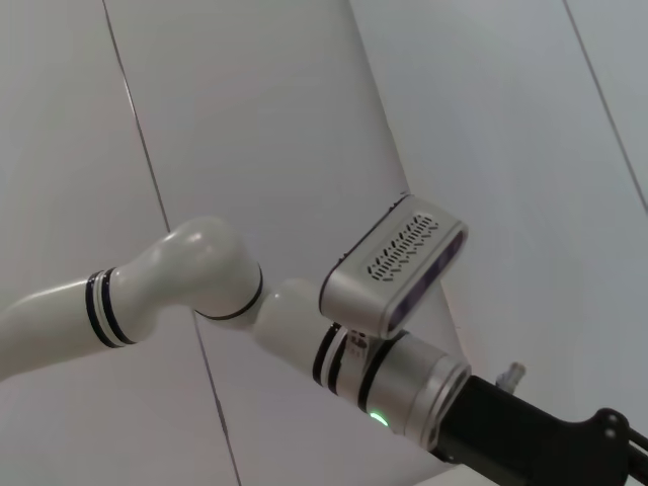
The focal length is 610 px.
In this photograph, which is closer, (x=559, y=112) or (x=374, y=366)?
(x=374, y=366)

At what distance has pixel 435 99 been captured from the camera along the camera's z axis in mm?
848

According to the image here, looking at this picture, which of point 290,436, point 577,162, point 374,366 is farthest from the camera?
point 290,436

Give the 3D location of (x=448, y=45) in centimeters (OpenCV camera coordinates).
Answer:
(15.3, -26.0, 80.5)

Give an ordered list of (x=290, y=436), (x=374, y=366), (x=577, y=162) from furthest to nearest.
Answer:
(x=290, y=436)
(x=577, y=162)
(x=374, y=366)

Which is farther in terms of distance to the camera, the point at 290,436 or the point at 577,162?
the point at 290,436

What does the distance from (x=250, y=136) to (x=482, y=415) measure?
626 mm

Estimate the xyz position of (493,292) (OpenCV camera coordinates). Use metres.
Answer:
(0.219, 0.064, 0.829)

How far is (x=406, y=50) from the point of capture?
2.890 feet

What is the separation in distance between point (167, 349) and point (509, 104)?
1.787ft

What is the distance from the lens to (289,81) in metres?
0.929

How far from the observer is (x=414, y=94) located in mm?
886

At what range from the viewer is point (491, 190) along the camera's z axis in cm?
78.9

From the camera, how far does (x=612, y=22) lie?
0.595 m

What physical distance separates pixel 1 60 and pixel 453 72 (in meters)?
0.598

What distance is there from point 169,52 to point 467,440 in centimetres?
71.5

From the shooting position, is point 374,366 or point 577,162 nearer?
point 374,366

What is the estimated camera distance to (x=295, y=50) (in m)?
0.936

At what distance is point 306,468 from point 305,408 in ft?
0.269

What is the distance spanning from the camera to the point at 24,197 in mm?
810

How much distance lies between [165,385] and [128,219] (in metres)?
0.232

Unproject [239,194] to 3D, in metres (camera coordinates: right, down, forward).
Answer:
(-0.133, -0.072, 0.893)

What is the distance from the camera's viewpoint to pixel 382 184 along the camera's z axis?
0.955 metres
